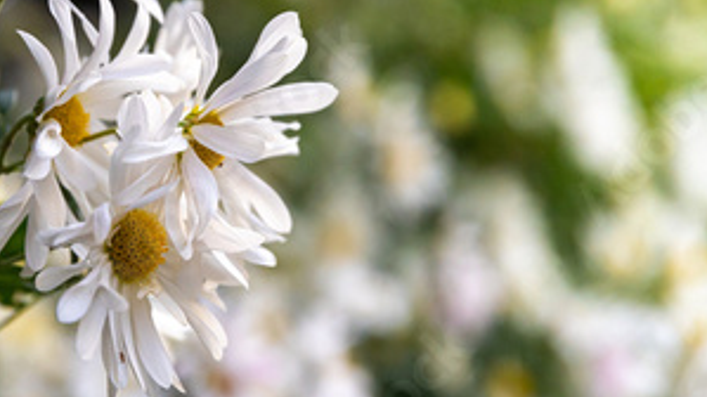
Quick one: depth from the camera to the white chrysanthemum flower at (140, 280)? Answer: 31.8 centimeters, roughly.
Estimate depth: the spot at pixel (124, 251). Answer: It's 31.5 centimeters away.
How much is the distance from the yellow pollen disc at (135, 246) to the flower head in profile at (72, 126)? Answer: Close to 2.4 centimeters.
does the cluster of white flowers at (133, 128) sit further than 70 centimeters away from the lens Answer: No
